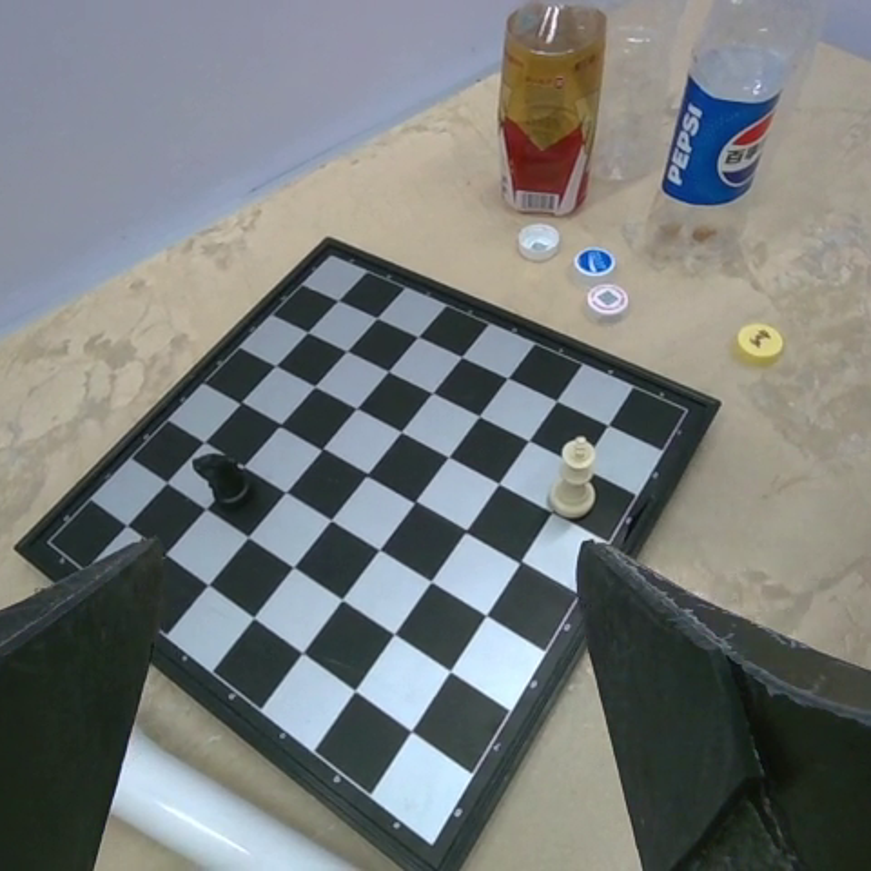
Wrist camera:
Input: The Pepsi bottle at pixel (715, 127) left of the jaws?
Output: Nope.
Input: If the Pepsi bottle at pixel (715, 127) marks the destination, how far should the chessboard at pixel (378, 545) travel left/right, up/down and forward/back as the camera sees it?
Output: Right by 20.3 centimetres, then up by 24.9 centimetres, then forward by 1.8 centimetres.
